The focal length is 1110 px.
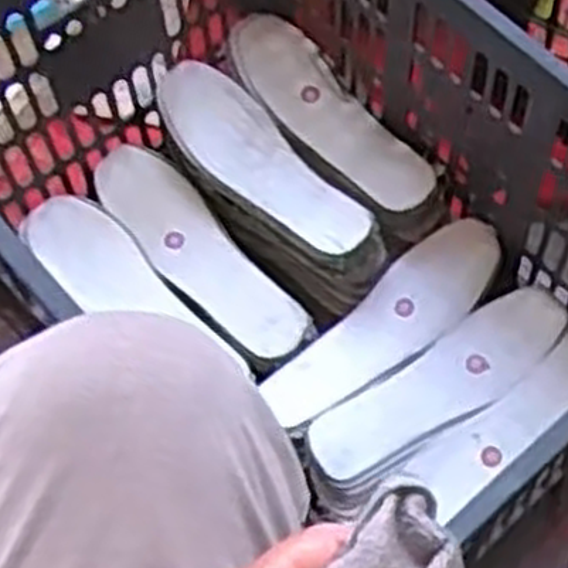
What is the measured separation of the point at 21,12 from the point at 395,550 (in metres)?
0.543

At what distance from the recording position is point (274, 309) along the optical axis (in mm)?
895

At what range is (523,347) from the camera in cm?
85.7

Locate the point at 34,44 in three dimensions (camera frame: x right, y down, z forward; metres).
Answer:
(-0.180, -0.174, 0.830)

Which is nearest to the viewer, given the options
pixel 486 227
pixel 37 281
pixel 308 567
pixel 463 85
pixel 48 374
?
pixel 308 567

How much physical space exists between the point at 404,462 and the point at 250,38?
0.389 meters

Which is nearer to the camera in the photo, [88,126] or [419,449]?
[419,449]

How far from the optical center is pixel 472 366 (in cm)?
85.4

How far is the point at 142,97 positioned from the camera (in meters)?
0.936

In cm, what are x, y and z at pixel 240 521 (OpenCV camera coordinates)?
(-1.7, 9.5, 44.5)

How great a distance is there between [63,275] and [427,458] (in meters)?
0.321

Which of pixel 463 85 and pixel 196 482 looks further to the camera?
pixel 463 85

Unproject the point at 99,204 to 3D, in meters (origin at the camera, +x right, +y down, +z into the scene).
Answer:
(-0.152, -0.066, 0.947)

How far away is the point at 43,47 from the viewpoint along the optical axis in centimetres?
82.9

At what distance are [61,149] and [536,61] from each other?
0.404m

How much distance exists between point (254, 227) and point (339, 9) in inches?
7.42

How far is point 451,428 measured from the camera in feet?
2.717

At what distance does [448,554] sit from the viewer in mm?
400

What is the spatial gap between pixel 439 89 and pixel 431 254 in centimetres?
13.8

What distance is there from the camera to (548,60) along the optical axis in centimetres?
70.8

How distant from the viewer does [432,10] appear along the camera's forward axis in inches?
30.52

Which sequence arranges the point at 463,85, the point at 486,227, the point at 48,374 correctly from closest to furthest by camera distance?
1. the point at 48,374
2. the point at 463,85
3. the point at 486,227

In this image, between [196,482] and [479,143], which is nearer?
[196,482]
